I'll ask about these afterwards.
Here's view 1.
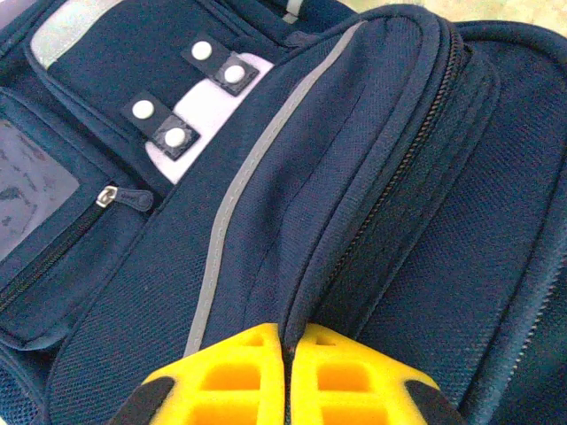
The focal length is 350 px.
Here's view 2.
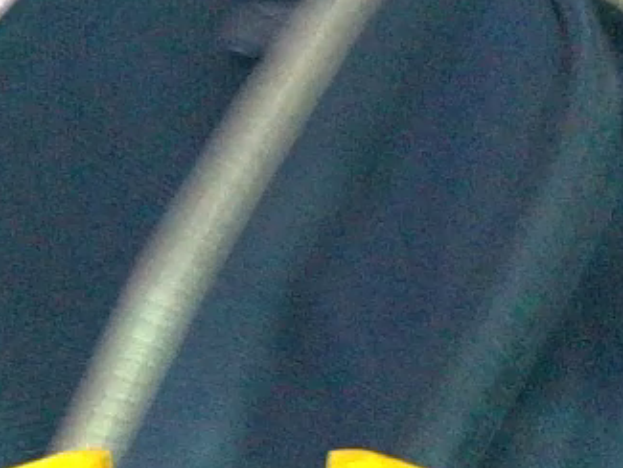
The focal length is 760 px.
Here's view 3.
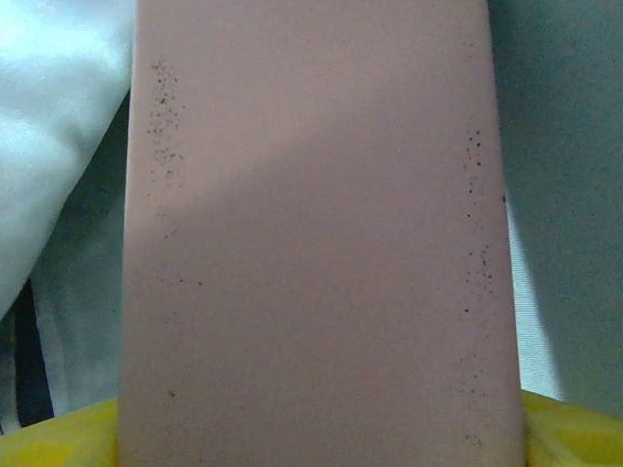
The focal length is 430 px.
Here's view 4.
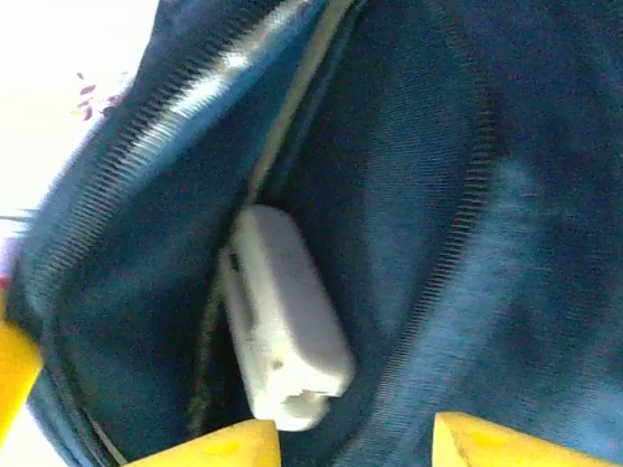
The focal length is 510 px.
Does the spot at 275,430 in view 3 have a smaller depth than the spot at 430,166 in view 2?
Yes.
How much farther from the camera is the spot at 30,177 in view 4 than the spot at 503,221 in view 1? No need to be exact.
61 cm.
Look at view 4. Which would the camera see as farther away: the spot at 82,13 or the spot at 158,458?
The spot at 82,13.
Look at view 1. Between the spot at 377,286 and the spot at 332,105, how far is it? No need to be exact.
5 cm.
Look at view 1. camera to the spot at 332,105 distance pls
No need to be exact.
10 cm.
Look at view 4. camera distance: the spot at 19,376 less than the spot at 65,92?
Yes.
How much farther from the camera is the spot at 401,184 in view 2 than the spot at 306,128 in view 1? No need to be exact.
6 cm.
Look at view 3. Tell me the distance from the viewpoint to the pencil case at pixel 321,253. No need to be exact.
7 cm.
